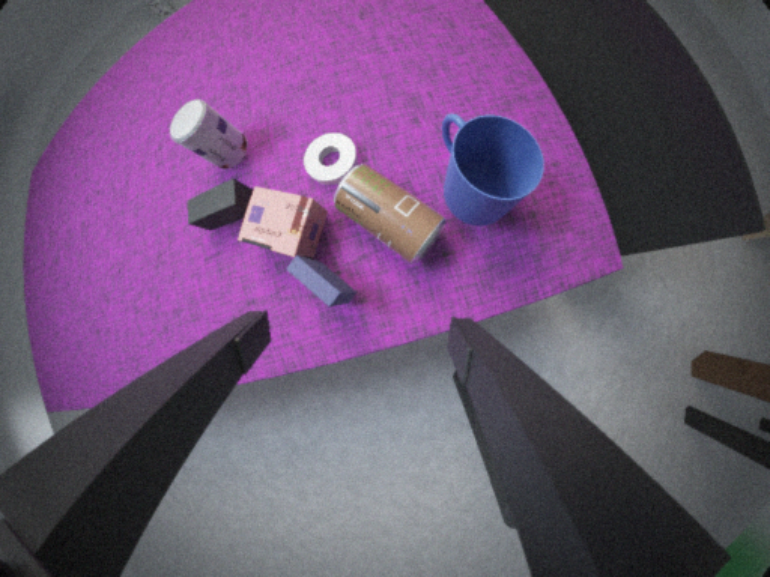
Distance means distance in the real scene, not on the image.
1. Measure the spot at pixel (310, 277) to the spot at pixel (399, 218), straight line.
11.1 cm
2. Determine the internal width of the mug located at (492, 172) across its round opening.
8.9 cm
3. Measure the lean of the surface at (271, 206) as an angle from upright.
90 degrees
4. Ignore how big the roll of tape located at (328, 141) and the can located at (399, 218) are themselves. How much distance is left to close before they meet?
2.2 cm
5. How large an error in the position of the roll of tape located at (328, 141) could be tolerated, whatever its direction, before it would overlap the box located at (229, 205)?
9.1 cm
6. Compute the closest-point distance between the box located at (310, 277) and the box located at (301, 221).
1.0 cm
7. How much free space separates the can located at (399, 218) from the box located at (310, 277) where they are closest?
6.7 cm
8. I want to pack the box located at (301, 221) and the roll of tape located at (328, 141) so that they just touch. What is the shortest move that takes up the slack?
3.6 cm
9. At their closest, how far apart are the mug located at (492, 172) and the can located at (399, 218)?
2.0 cm
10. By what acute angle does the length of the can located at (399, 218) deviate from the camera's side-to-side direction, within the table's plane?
38 degrees
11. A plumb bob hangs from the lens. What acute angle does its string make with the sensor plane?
84 degrees
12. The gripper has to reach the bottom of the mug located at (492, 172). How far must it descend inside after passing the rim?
11.5 cm
